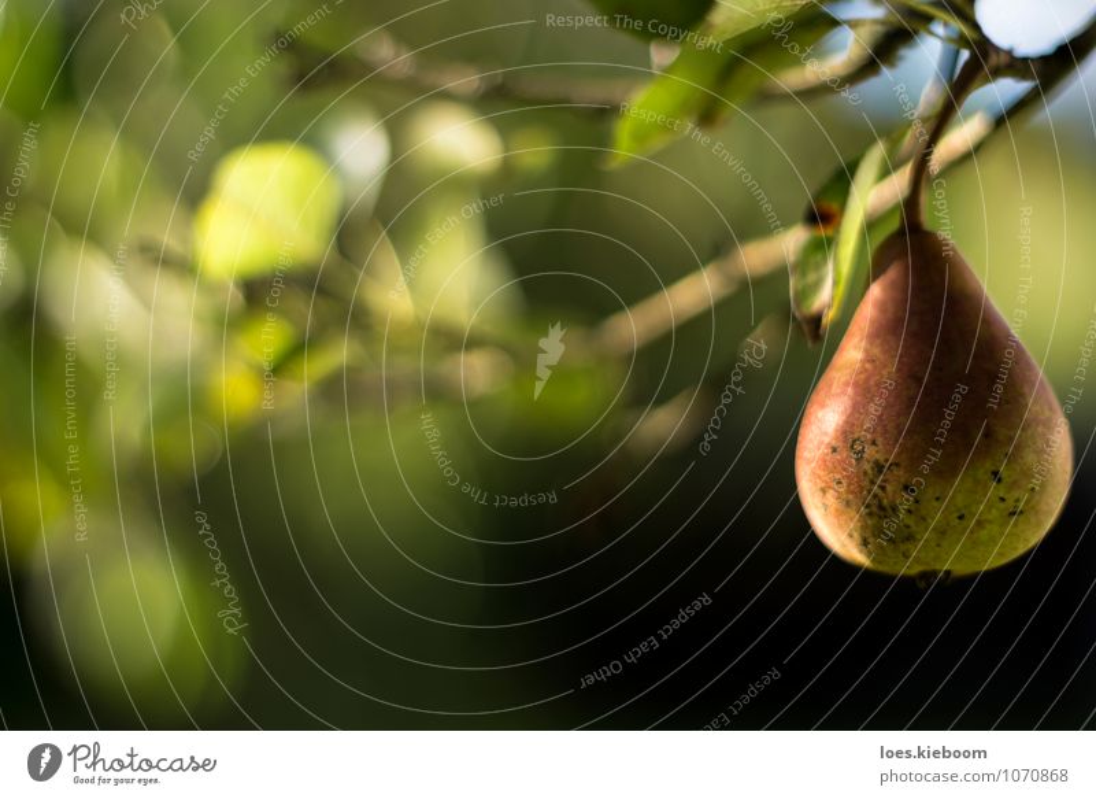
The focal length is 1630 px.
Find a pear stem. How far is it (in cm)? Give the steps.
Pixel: (936, 133)
Edge pixels: (906, 228), (977, 51)
Apparent span = sqrt((977 - 906)^2 + (228 - 51)^2) = 191 px
Actual span ≈ 4.7 cm
Depth = focal length * actual span / apparent span = 1630 * 4.7 / 191 = 40.1 cm
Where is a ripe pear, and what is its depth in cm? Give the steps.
Pixel: (930, 425)
Edge pixels: (917, 225), (941, 571)
Apparent span = sqrt((941 - 917)^2 + (571 - 225)^2) = 347 px
Actual span ≈ 8.0 cm
Depth = focal length * actual span / apparent span = 1630 * 8.0 / 347 = 37.6 cm
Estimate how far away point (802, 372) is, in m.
0.58
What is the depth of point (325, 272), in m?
0.54
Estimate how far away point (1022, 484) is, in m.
0.38
